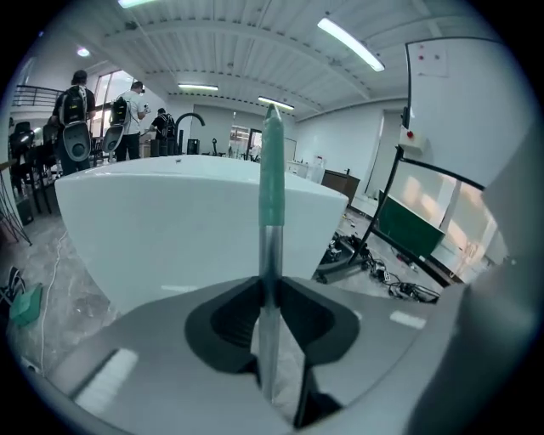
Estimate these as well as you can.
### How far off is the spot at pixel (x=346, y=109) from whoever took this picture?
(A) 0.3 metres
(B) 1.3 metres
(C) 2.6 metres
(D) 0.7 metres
C

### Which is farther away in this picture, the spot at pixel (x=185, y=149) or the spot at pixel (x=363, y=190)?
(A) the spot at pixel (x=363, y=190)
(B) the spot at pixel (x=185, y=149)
B

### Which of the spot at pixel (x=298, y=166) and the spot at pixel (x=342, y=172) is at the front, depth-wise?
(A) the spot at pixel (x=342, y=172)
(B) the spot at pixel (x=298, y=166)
A

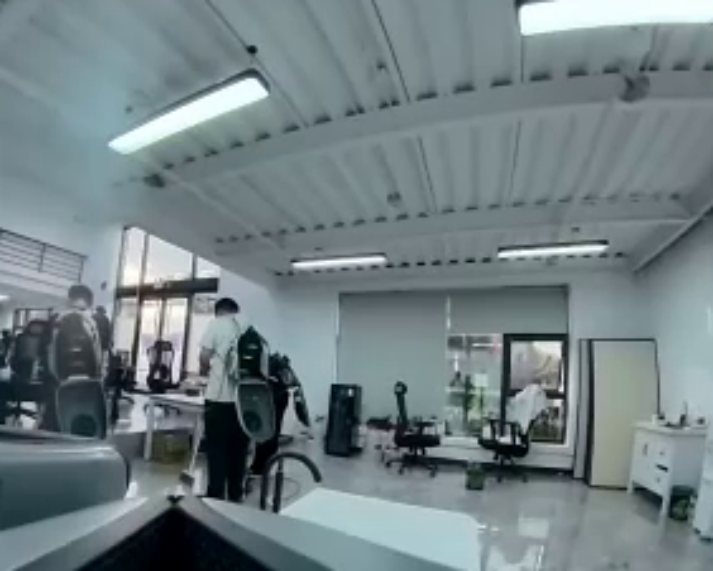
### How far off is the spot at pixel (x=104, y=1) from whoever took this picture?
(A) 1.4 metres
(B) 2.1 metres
A

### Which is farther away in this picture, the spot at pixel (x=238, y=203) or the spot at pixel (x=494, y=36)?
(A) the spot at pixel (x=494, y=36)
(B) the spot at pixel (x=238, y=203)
B

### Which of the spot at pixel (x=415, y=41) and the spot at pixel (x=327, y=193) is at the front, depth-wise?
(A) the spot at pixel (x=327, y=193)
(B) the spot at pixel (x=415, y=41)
B

